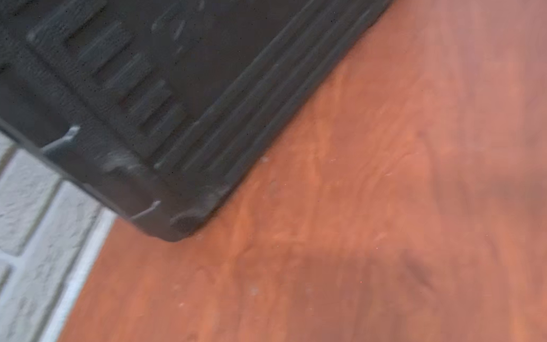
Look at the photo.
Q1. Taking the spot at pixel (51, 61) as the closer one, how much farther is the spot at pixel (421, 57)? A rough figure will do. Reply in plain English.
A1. The extra depth of the spot at pixel (421, 57) over the spot at pixel (51, 61) is 13 centimetres.

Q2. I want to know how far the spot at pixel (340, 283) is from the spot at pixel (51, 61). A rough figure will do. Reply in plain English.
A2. The spot at pixel (340, 283) and the spot at pixel (51, 61) are 19 centimetres apart.

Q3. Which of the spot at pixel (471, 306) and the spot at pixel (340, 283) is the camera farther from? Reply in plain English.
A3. In this photo, of the spot at pixel (471, 306) and the spot at pixel (340, 283), the more distant one is the spot at pixel (340, 283).

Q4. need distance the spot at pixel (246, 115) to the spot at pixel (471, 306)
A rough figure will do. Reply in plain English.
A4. The spot at pixel (471, 306) lies at a distance from the spot at pixel (246, 115) of about 20 centimetres.

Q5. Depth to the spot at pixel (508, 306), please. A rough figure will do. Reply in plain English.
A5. In this image, the depth of the spot at pixel (508, 306) is roughly 19 centimetres.

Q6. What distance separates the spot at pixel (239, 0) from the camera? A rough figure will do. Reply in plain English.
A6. Seen from the camera, the spot at pixel (239, 0) lies at a depth of 25 centimetres.

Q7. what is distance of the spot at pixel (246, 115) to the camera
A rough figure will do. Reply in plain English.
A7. The range from the camera to the spot at pixel (246, 115) is 28 centimetres.

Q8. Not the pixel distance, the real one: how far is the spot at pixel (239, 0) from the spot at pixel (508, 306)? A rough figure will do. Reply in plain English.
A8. Straight-line distance, the spot at pixel (239, 0) to the spot at pixel (508, 306): 24 centimetres.

